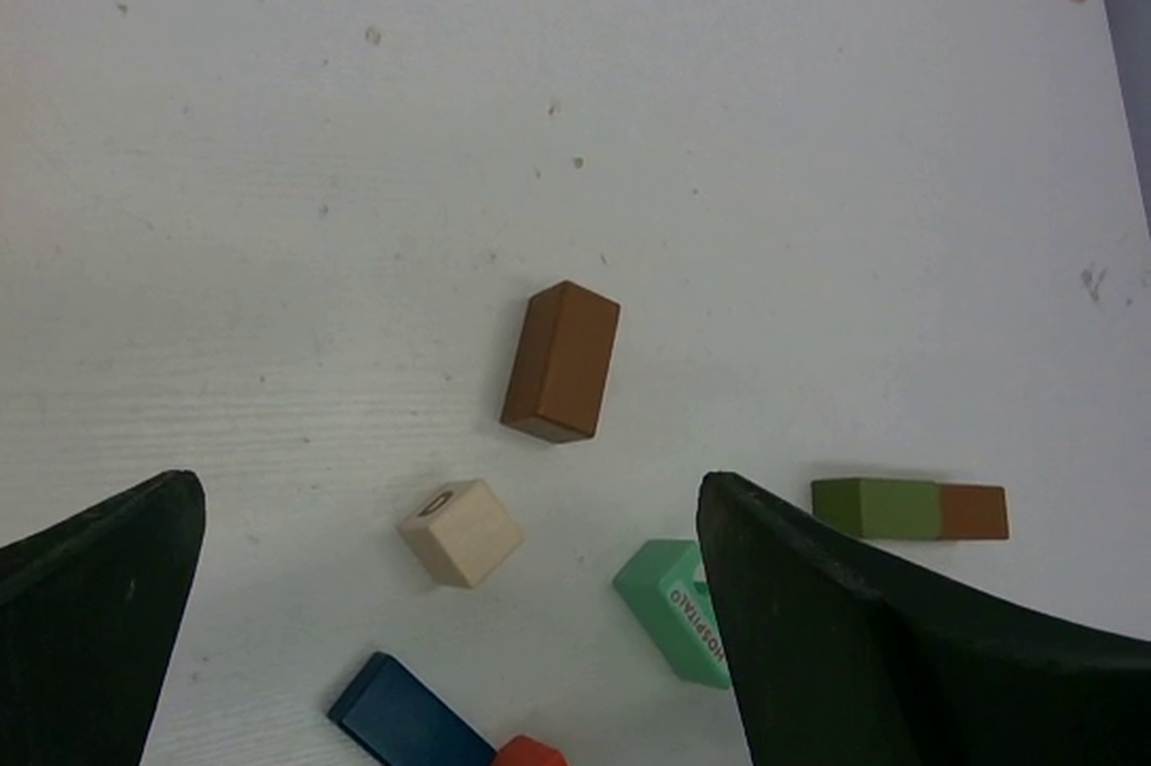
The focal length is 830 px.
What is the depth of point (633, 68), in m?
0.41
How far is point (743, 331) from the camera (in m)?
0.42
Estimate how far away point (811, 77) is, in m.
0.48
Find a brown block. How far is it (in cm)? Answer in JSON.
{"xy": [555, 388], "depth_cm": 33.2}
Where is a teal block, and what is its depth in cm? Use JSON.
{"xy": [659, 589], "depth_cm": 34.3}
